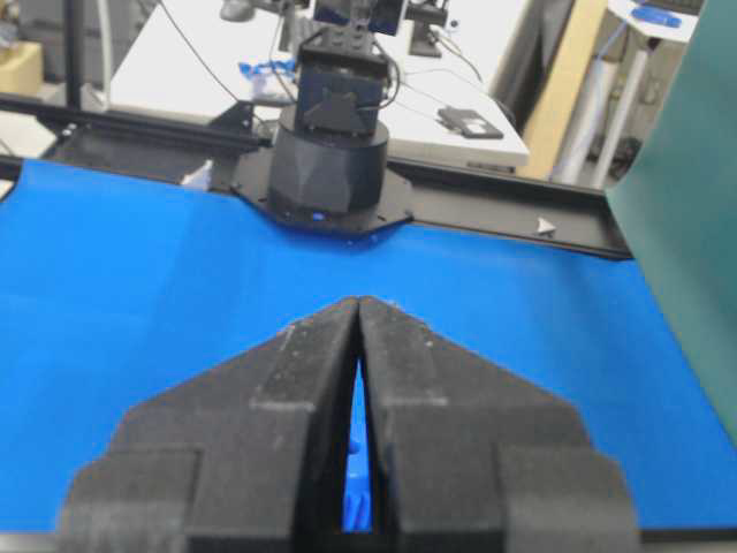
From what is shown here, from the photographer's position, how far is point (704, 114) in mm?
639

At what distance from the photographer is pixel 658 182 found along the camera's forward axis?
0.719m

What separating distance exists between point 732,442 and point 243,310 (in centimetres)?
41.1

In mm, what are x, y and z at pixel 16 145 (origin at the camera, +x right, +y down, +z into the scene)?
(-451, -184, 972)

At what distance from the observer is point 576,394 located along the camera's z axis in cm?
61.9

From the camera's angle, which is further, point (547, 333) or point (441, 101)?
point (441, 101)

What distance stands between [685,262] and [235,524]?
66.3 cm

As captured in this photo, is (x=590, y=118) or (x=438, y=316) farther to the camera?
(x=590, y=118)

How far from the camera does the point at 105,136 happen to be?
0.959 meters

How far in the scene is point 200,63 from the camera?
1.298 meters

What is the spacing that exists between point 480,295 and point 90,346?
360 millimetres

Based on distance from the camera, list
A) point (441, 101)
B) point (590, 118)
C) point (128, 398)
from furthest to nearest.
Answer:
point (590, 118)
point (441, 101)
point (128, 398)

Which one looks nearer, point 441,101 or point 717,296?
point 717,296

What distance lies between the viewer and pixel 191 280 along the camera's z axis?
66.8 cm

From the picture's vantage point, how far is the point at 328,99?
27.71 inches

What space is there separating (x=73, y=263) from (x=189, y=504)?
63.2cm

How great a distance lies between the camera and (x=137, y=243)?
70.8 centimetres

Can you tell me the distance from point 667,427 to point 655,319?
170 mm

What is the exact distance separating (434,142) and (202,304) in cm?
62.4

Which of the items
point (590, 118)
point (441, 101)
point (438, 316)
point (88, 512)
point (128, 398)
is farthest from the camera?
point (590, 118)

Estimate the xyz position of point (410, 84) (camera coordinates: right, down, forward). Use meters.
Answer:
(0.088, -0.381, 1.409)

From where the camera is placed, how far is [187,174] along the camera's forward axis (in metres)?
0.890

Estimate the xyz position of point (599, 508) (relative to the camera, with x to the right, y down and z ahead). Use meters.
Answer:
(0.025, 0.023, 0.079)
